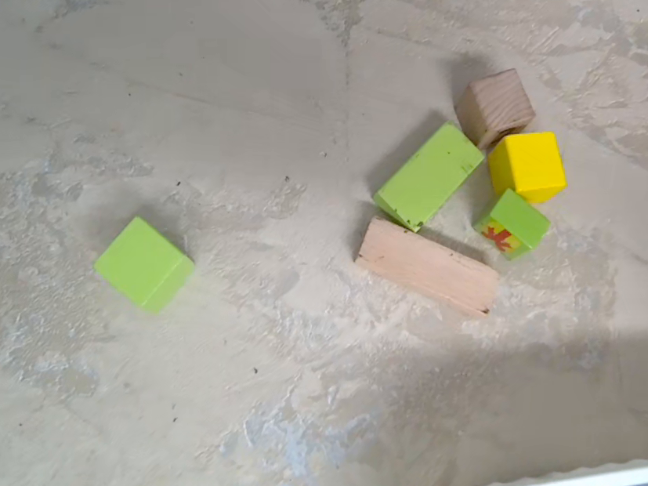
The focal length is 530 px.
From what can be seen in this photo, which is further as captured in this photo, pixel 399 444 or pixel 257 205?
pixel 257 205

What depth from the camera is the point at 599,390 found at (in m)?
0.279

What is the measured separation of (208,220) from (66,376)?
9.6 cm

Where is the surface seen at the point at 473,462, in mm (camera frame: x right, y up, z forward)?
(78, -105, 269)

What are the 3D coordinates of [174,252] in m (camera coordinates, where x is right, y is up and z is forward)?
(-0.069, -0.003, 0.254)

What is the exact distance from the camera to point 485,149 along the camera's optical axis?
0.975 feet

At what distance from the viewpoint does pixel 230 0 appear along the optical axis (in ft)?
1.042

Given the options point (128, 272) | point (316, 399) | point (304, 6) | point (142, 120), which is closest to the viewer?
point (128, 272)

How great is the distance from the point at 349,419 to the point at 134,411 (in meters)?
0.104

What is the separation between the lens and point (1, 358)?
0.270 metres

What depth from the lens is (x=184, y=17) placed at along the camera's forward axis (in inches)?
12.36

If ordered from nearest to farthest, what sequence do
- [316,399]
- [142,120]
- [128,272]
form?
[128,272]
[316,399]
[142,120]

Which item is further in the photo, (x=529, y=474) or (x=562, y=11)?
(x=562, y=11)

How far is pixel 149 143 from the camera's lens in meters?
0.296

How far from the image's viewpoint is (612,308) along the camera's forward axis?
0.288m

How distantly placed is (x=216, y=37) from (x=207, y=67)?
1.9 centimetres

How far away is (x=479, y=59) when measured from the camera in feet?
1.039

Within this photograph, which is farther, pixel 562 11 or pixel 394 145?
pixel 562 11

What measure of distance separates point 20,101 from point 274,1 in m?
0.150

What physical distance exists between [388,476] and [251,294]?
0.363 ft

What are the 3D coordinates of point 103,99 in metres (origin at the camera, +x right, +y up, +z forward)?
(-0.120, 0.075, 0.301)

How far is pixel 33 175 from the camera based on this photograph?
290mm

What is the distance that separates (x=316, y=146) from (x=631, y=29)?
22.6 centimetres
